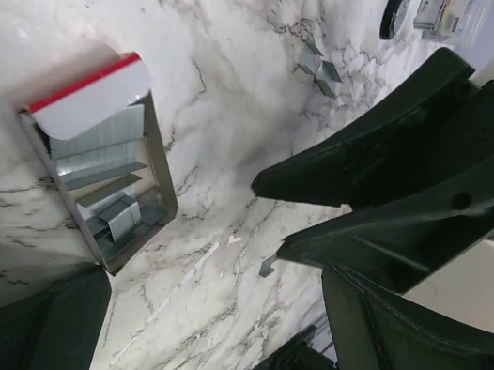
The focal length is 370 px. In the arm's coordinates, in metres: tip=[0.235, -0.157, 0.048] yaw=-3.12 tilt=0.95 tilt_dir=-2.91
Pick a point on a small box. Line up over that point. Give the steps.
Small box: at (92, 131)
Going straight down, the gripper lands at: (152, 236)
Offset right in the picture ~ -0.020 m
Offset up in the picture ~ 0.060 m
Picture right, in the arm's axes = (cos(yaw), sin(yaw)) = (cos(-3.12), sin(-3.12)) = (-1.000, -0.022)
Picture up, in the arm's axes = (-sin(yaw), cos(yaw)) = (0.022, -1.000)
Move = offset right * picture right + offset up * picture up = -0.020 * (-1.000, -0.022) + 0.060 * (0.022, -1.000) = (0.021, -0.060) m
New position = tip + move = (0.235, -0.157) + (0.021, -0.060) = (0.256, -0.217) m
Distance to move = sqrt(0.021**2 + (-0.060)**2) = 0.064 m
Lined up already (within 0.02 m)? 0.064 >= 0.02, so no
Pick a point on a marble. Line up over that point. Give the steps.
Marble: at (194, 318)
Going straight down, the gripper lands at: (152, 236)
Offset right in the picture ~ 0.026 m
Offset up in the picture ~ -0.096 m
Picture right, in the arm's axes = (cos(yaw), sin(yaw)) = (cos(-3.12), sin(-3.12)) = (-1.000, -0.022)
Picture up, in the arm's axes = (-sin(yaw), cos(yaw)) = (0.022, -1.000)
Move = offset right * picture right + offset up * picture up = 0.026 * (-1.000, -0.022) + (-0.096) * (0.022, -1.000) = (-0.028, 0.095) m
New position = tip + move = (0.235, -0.157) + (-0.028, 0.095) = (0.207, -0.062) m
Distance to move = sqrt((-0.028)**2 + 0.095**2) = 0.099 m
Lined up already (within 0.02 m)? 0.099 >= 0.02, so no
